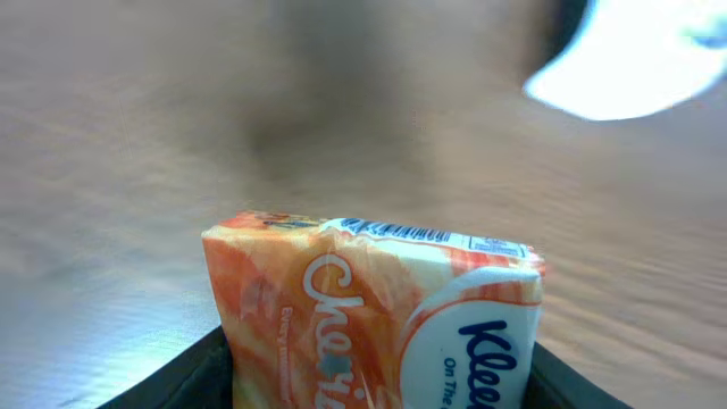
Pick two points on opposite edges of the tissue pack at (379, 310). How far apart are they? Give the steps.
Physical size: about 6.4 cm
Opposite edges: (218, 310), (539, 310)
Size in the image = 539 - 218 = 321 px
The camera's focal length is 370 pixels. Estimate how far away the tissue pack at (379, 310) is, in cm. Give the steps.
Distance = focal length * physical size / size in the image = 370 * 6.4 / 321 = 7.4 cm
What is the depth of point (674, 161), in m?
0.411
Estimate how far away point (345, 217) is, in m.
0.250
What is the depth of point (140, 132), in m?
0.210
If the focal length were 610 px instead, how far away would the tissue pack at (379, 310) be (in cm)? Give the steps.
Distance = focal length * physical size / size in the image = 610 * 6.4 / 321 = 12.2 cm
